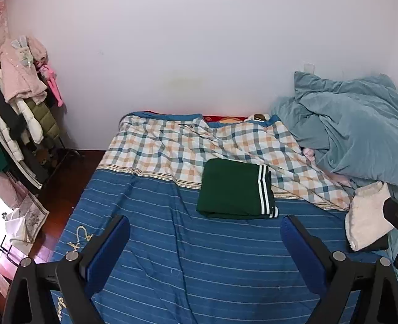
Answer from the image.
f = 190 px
depth excess of point (219, 114) over the blue striped bedcover at (172, 260) (mm): 650
estimated depth of the dark green garment at (235, 189) (mm): 755
distance from the blue striped bedcover at (172, 260) to the dark green garment at (235, 189) (mm): 374
measured distance point (110, 310) to point (82, 129) (mm): 1559
depth order point (110, 310) vs point (118, 22) - farther: point (118, 22)
